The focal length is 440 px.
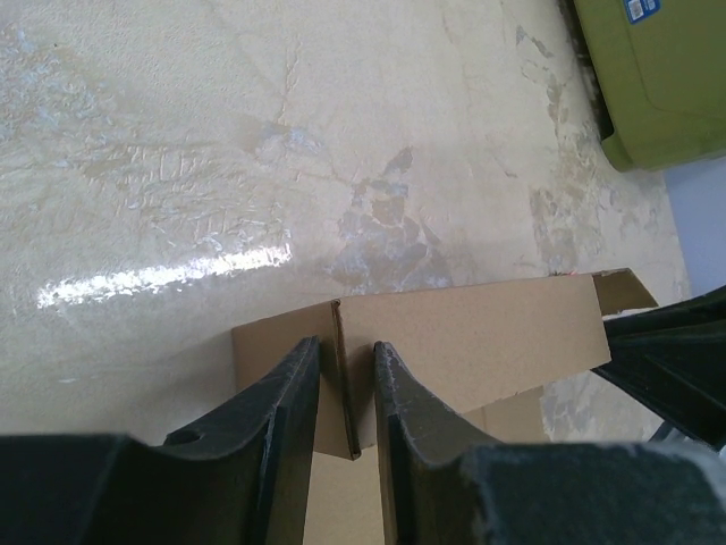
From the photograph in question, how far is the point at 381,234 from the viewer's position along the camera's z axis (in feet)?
0.929

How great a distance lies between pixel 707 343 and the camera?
0.225 meters

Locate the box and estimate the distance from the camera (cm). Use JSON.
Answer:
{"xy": [477, 340], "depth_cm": 18.2}

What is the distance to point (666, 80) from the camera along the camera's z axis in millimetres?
443

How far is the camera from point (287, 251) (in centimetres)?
23.9

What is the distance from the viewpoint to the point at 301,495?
0.114 metres

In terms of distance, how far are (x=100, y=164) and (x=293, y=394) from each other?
0.153m

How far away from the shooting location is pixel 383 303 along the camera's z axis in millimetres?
157

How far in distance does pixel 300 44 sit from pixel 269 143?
7.2 cm

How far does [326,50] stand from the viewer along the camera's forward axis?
0.276 metres

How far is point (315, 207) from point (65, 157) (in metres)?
0.121

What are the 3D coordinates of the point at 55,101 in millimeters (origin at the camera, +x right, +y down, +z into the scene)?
(-131, -72, 181)

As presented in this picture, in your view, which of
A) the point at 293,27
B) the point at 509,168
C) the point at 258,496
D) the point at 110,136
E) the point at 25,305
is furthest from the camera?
the point at 509,168

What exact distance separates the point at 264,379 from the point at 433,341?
0.261 ft

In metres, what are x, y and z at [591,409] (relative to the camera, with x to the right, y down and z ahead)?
(0.210, 0.126, 0.417)

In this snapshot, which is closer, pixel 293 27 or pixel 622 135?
pixel 293 27

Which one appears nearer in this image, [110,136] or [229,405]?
[229,405]

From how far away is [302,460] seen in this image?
11.2 centimetres
